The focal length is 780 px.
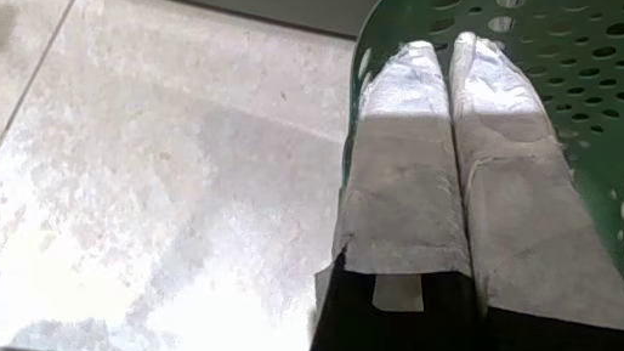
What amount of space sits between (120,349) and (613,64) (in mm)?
467

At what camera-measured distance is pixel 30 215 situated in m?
0.731

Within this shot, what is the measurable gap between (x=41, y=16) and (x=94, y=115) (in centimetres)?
12.1

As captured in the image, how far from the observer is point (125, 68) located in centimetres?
77.2

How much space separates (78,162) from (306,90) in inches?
8.74

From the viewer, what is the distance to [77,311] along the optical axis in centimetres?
70.7

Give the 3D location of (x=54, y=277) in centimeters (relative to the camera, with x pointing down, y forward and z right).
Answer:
(8.7, 71.5, -22.3)

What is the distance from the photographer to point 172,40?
2.564 feet

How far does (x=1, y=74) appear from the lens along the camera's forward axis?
769mm

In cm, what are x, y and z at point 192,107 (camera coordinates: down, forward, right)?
(-6.6, 76.1, -11.4)

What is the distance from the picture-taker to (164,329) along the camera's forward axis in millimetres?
703

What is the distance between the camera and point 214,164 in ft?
2.447

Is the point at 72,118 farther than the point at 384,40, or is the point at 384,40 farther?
the point at 72,118

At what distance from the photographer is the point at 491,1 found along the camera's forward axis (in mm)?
468

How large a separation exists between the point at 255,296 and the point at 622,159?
343 millimetres

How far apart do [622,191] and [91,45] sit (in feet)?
1.711

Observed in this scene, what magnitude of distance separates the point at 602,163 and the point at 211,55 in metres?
0.386

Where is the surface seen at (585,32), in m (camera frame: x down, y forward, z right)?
(-0.095, 0.503, 0.183)

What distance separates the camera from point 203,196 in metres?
0.737
